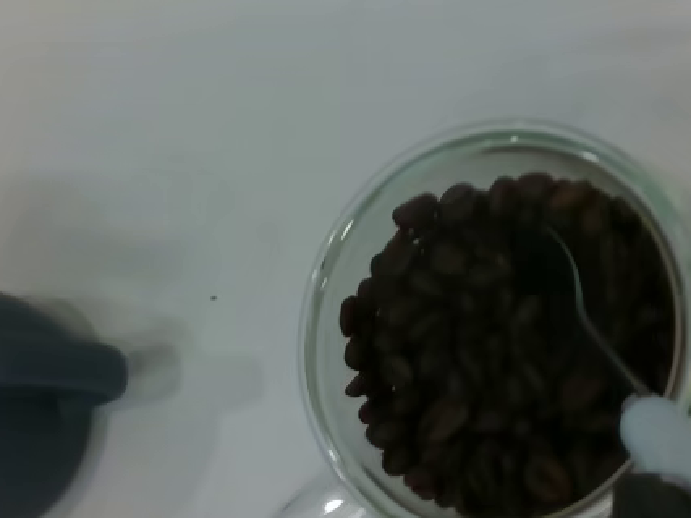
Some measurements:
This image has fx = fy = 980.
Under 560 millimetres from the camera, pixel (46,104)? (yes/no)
yes
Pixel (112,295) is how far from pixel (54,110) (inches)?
3
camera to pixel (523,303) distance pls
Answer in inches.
8
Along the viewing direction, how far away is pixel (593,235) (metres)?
0.20
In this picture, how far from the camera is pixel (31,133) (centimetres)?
40
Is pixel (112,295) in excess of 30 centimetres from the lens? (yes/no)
yes
